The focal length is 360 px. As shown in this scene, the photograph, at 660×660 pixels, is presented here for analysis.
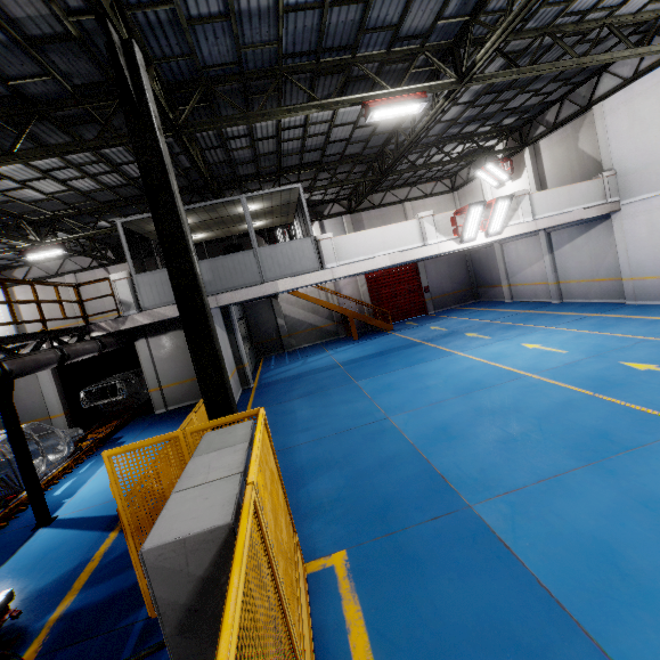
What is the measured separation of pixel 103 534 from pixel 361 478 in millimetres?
5075

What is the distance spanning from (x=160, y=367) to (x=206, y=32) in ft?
41.2

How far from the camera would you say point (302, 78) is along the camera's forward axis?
958 centimetres

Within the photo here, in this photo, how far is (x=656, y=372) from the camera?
26.6ft

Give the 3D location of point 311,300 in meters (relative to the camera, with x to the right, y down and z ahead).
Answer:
(-1.08, -1.82, 21.95)

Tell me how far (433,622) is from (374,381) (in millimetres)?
9067

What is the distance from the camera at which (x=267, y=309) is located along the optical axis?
2439 centimetres

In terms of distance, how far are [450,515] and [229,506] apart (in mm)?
3817

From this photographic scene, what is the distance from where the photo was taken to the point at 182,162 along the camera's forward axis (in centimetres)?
1311

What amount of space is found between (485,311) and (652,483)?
17.3m

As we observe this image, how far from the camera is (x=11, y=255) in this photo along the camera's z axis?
1985 centimetres

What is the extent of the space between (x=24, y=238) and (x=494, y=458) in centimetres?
1775

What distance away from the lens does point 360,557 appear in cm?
494

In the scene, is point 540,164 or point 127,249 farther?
point 540,164

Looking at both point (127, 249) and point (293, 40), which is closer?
point (293, 40)

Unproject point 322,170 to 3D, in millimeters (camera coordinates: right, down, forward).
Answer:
(-377, -7833, 17566)

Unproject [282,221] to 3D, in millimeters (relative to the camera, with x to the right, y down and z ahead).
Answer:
(-2283, -5217, 17347)

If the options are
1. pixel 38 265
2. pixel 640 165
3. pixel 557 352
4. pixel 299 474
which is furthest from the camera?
pixel 38 265

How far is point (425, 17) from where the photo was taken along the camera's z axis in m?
8.27

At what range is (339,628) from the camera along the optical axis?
13.2 ft

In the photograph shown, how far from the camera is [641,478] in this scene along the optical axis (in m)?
5.05

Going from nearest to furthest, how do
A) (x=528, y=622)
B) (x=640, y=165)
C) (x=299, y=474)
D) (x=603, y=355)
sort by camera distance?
(x=528, y=622), (x=299, y=474), (x=603, y=355), (x=640, y=165)
